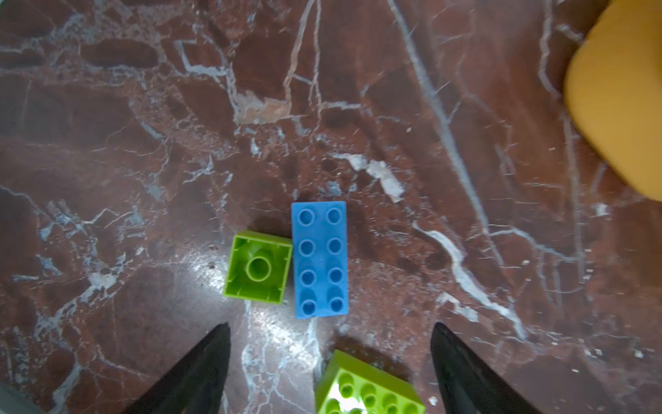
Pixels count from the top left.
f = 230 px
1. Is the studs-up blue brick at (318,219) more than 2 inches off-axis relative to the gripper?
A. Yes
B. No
B.
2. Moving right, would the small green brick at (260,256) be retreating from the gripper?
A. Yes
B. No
B.
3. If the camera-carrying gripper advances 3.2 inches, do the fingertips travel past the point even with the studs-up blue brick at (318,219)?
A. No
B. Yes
B.
